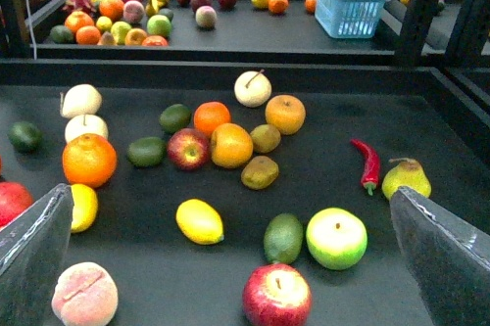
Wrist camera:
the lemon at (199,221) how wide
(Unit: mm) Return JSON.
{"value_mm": 88}
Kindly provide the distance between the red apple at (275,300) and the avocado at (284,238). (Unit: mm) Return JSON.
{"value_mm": 116}
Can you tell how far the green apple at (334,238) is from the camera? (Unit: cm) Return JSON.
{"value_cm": 54.9}
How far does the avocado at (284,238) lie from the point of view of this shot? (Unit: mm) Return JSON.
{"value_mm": 568}
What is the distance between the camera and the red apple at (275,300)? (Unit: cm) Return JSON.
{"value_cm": 46.5}
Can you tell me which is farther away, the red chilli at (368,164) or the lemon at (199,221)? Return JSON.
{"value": "red chilli"}
